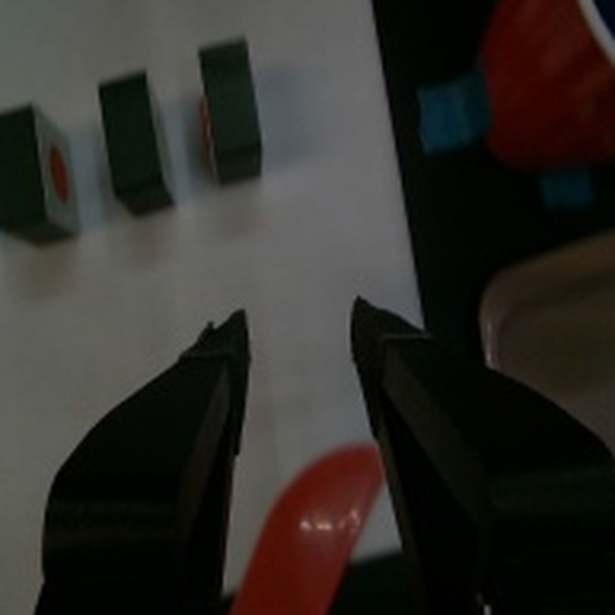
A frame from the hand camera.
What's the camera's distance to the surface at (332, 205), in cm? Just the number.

24

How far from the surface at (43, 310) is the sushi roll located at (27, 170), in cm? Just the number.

5

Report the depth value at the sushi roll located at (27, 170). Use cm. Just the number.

19

